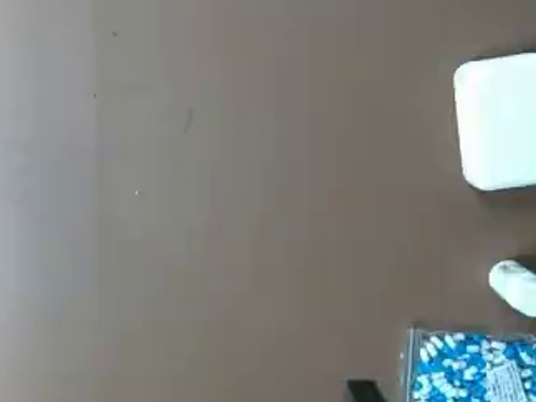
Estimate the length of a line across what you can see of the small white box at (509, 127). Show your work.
Real size: about 10.7 cm
Edge pixels: (502, 57), (515, 187)
Size in the image = sqrt((515 - 502)^2 + (187 - 57)^2) = 131 px
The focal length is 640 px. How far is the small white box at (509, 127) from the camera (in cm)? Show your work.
Depth = focal length * real size / size in the image = 640 * 10.7 / 131 = 52.3 cm
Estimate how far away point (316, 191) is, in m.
0.568
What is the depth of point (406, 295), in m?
0.578
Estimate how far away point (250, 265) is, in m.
0.581
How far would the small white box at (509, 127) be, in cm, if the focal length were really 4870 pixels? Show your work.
Depth = focal length * real size / size in the image = 4870 * 10.7 / 131 = 397.8 cm
